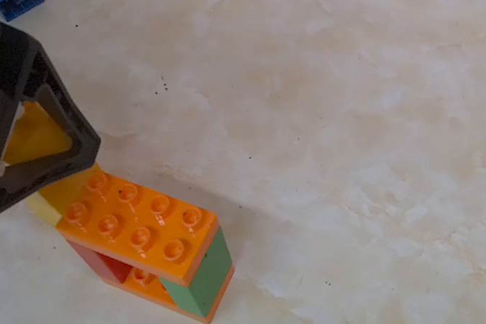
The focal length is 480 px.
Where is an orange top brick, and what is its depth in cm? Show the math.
Location: (122, 219)
Edge pixels: (73, 199), (205, 252)
Size in pixels = sqrt((205 - 73)**2 + (252 - 199)**2) = 142 px
True size ~ 6.3 cm
Distance from the camera = focal length * true size / size in pixels = 480 * 6.3 / 142 = 21.3 cm
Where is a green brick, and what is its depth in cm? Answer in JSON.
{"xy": [194, 299], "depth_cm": 22.2}
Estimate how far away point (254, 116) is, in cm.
31.7
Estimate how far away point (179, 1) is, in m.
0.37
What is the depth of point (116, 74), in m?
0.33
